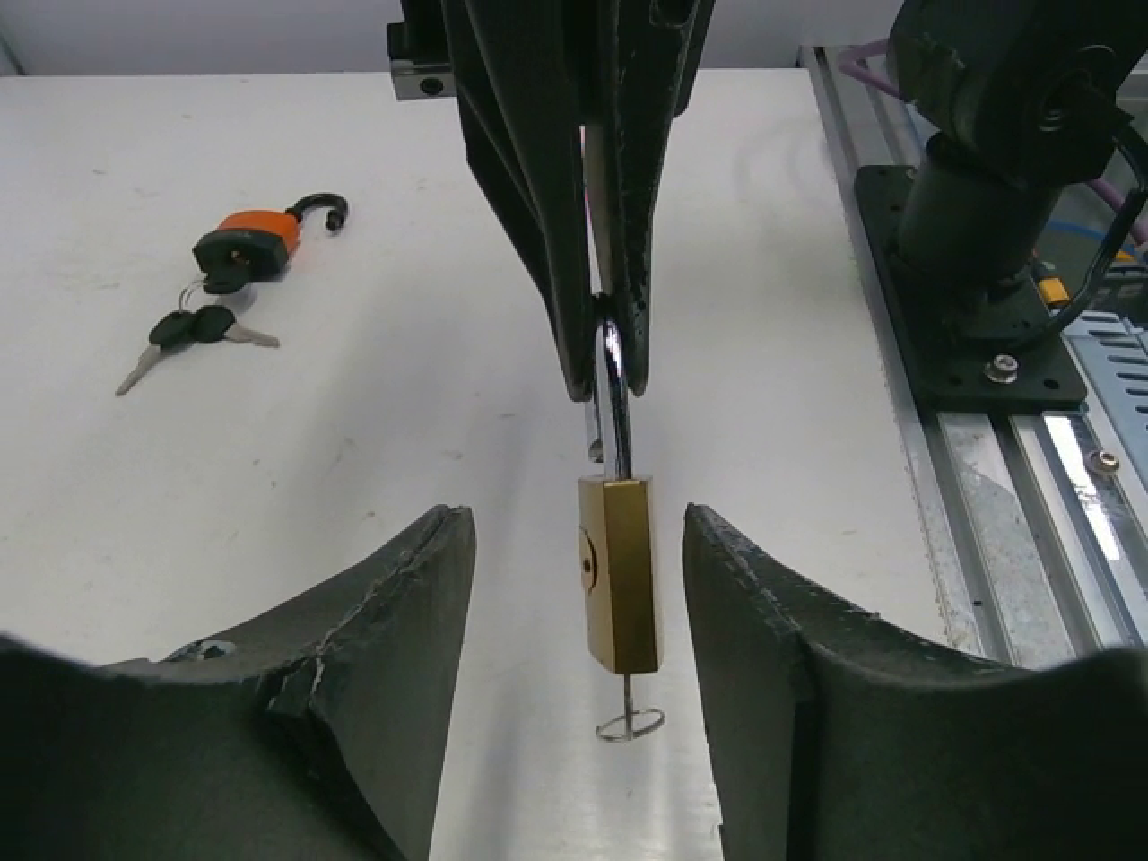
Distance from the brass padlock at (623, 632) to the small key at (217, 323)? (in cm) Roughly is fine.

31

Compute the depth of the brass padlock at (623, 632) in camera coordinates. (in cm) Roughly is fine.

14

Estimate the actual length of the brass padlock at (623, 632). (in cm) Roughly is fine.

4

